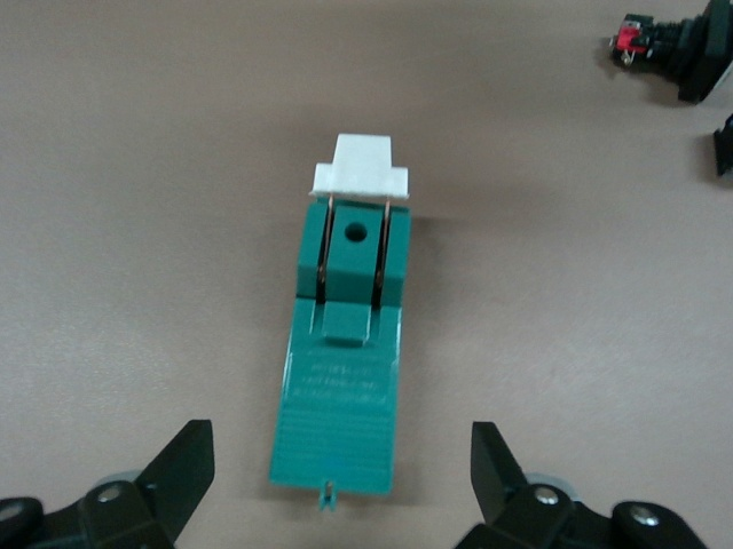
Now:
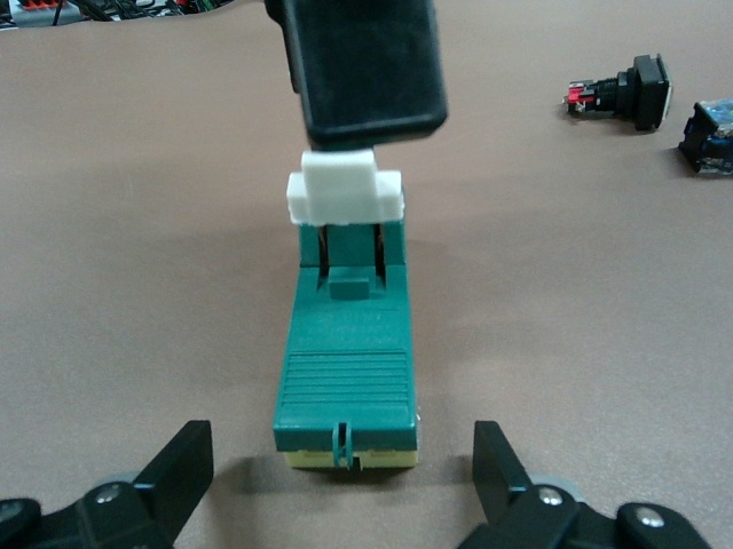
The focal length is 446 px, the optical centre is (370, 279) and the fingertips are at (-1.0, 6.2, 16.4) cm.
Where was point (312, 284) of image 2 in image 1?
[308, 317]
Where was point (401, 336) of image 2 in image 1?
[387, 396]
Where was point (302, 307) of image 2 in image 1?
[298, 350]
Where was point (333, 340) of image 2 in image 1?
[324, 394]
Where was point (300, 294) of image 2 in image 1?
[296, 332]
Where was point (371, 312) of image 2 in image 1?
[362, 365]
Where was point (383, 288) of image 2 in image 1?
[376, 334]
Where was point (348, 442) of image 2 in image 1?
[333, 499]
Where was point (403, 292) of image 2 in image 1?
[394, 344]
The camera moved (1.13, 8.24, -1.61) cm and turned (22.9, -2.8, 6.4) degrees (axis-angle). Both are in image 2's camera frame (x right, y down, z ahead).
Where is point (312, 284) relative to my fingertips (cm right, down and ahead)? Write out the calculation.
Match in image 1: (308, 317)
Lens distortion: small
Corrected for the turn = (308, 317) rotated by (-22.9, 2.8, -6.4) degrees = (340, 519)
Shift in y = 519 - 284 = 235 px
Pixels from centre = 519 - 279 = 240 px
Depth = (focal length × move down - pixels from centre × move ahead) / shift = (446 × 8.24 - 240 × (-1.61)) / 235 = (3675.04 - (-386.4)) / 235 = 4061.44 / 235 = 17.3 cm
Right of the camera = (x - centre x) × depth / focal length = (312 - 370) × 17.3 / 446 = -2.2 cm
Down from the camera = (y - centre y) × depth / focal length = (284 - 279) × 17.3 / 446 = 0.2 cm
From the fingertips = (right, down, depth) - fingertips = (-2.2, 0.2, 17.3) - (-1.0, 6.2, 16.4) = (-1.2, -6.0, 0.9) cm
If I closed now, would that point be between the fingertips? no
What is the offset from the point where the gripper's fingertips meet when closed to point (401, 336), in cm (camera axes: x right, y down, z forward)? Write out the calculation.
Match in image 1: (387, 396)
Lens distortion: small
Corrected for the turn = (387, 396) rotated by (-22.9, 2.8, -6.4) degrees = (443, 618)
Shift in y = 618 - 336 = 282 px
Pixels from centre = 618 - 279 = 339 px
Depth = (focal length × move down - pixels from centre × move ahead) / shift = (446 × 8.24 - 339 × (-1.61)) / 282 = (3675.04 - (-545.79)) / 282 = 4220.83 / 282 = 15.0 cm
Right of the camera = (x - centre x) × depth / focal length = (401 - 370) × 15.0 / 446 = 1.0 cm
Down from the camera = (y - centre y) × depth / focal length = (336 - 279) × 15.0 / 446 = 1.9 cm
From the fingertips = (right, down, depth) - fingertips = (1.0, 1.9, 15.0) - (-1.0, 6.2, 16.4) = (2.0, -4.3, -1.4) cm
If I closed now, would that point be between the fingertips? no
